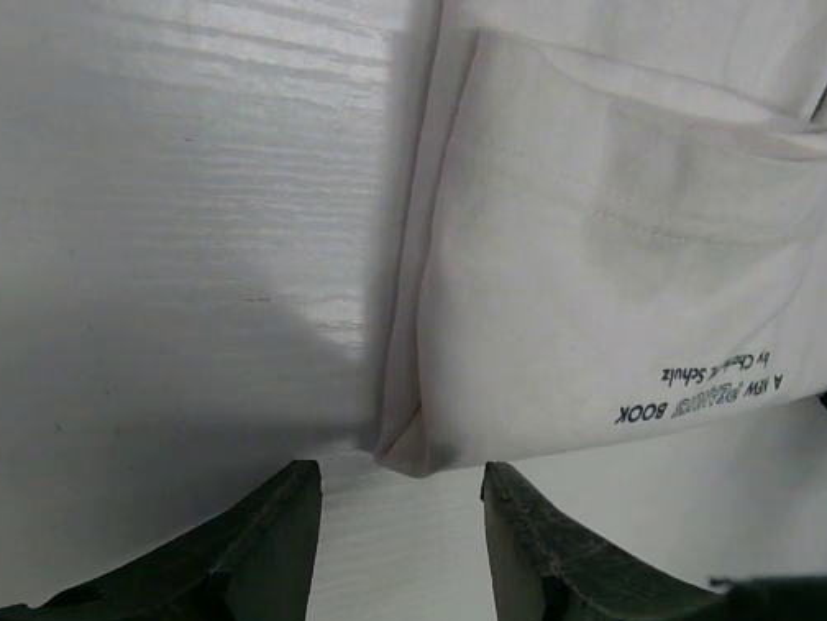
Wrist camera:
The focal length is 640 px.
What's the approach-axis offset to the white cloth at (645, 270) from the fingertips? No need to be exact. 5 cm.
Operator check: the white cloth at (645, 270) left or right of TCP? Right.
